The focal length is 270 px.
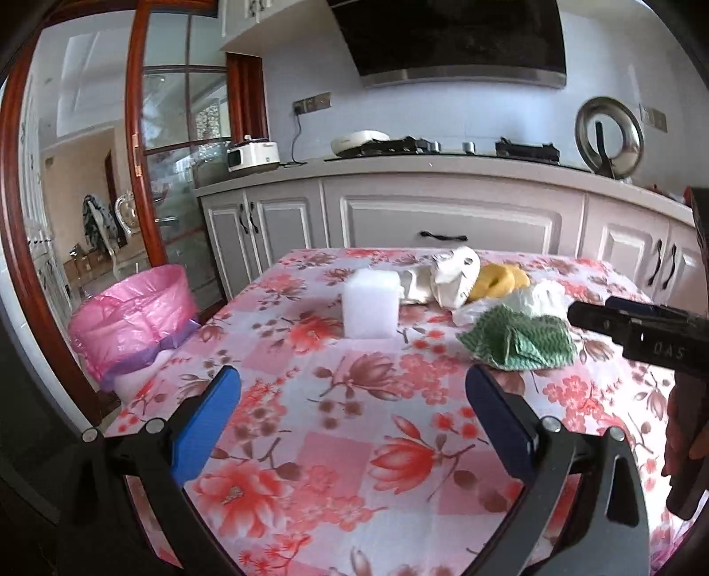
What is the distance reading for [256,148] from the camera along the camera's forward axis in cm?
115.5

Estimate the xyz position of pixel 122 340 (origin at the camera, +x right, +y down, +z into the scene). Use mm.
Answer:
(-303, 65, 259)

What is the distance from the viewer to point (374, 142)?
0.842 metres

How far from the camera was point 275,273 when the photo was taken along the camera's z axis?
523 millimetres

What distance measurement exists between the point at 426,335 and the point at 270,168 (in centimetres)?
127.2

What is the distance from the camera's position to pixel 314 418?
22.1 cm

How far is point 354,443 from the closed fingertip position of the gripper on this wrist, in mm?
108

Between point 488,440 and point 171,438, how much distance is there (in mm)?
213

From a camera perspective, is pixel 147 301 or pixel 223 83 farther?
pixel 223 83

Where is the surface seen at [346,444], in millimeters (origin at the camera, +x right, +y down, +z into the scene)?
(-6, 122, 195)

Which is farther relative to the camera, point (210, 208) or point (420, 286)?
point (210, 208)

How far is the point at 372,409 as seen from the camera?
0.226m

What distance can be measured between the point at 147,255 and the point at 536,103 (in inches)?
75.15

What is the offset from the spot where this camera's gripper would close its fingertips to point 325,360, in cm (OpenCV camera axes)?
(-3.1, 3.9, 15.9)

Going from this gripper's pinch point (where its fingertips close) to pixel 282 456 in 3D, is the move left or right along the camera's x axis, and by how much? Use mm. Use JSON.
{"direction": "left", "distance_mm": 58}

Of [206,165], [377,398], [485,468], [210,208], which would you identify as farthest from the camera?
[206,165]

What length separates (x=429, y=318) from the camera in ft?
1.117

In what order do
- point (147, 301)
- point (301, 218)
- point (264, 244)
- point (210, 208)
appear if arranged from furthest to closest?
point (210, 208), point (264, 244), point (301, 218), point (147, 301)

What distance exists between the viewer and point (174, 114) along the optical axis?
39.16 inches

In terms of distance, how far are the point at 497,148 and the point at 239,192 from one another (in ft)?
3.105

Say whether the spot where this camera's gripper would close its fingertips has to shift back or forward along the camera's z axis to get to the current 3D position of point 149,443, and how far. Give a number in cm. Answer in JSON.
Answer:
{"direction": "back", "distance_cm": 7.6}

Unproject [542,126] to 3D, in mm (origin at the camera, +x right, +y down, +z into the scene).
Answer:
(776, -680, 769)

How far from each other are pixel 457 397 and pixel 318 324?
0.651ft

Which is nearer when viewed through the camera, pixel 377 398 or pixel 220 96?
pixel 377 398

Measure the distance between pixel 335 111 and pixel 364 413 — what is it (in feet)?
4.667

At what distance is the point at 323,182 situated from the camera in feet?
2.555

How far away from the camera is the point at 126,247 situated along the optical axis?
2021mm
